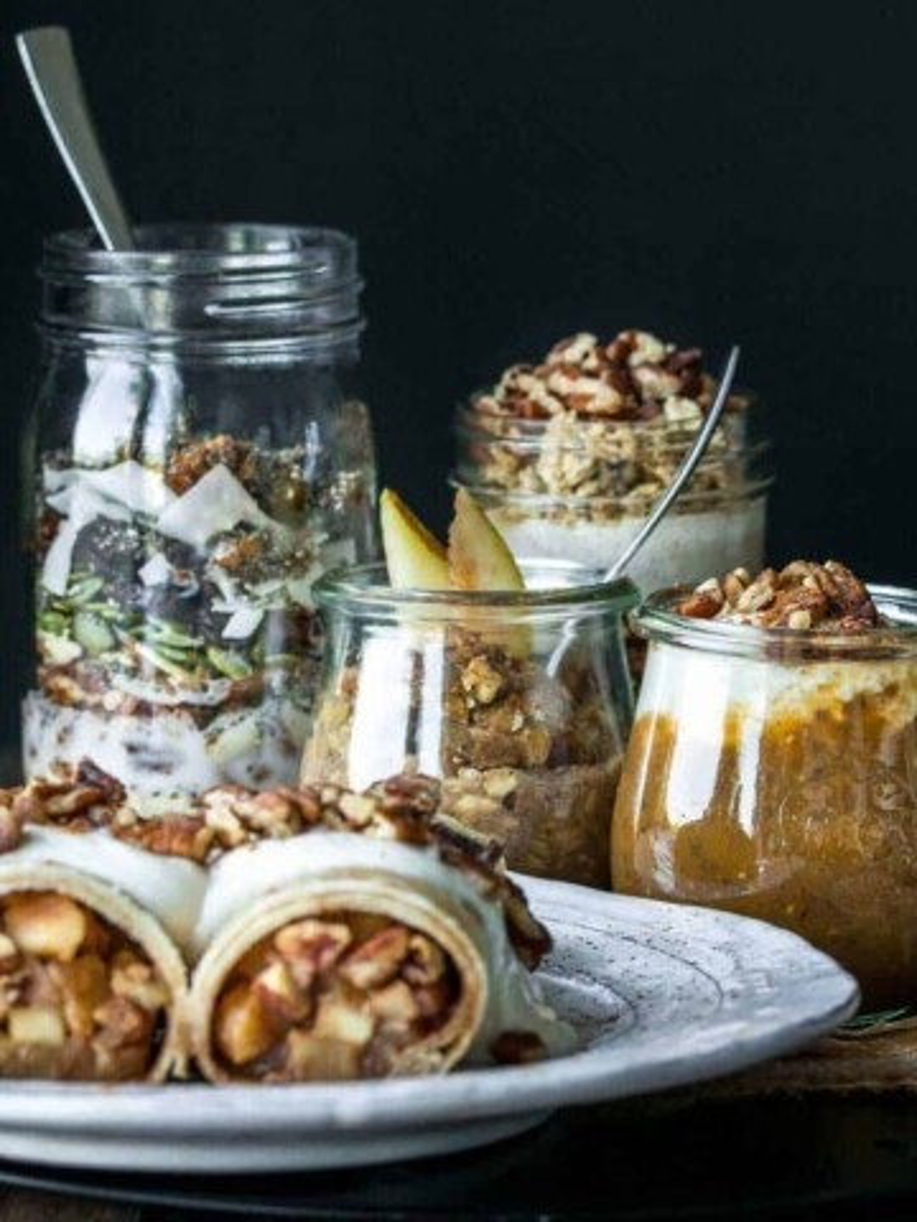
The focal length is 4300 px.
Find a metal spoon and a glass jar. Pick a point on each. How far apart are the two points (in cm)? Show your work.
Metal spoon: pixel (663, 500), depth ≈ 108.0 cm
Glass jar: pixel (192, 500), depth ≈ 111.6 cm
Gap in the image plane ≈ 12.1 cm
Depth gap = 111.6 - 108.0 = 3.6 cm
Straight-line distance = sqrt(gap in the image plane^2 + depth gap^2) = sqrt(12.1^2 + 3.6^2) = 12.6 cm
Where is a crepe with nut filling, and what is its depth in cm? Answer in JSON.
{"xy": [365, 948], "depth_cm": 86.9}
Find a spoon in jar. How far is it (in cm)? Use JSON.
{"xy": [103, 215], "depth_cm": 116.5}
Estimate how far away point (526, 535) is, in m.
1.138
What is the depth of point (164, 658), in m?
1.121
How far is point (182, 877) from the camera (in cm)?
88.1
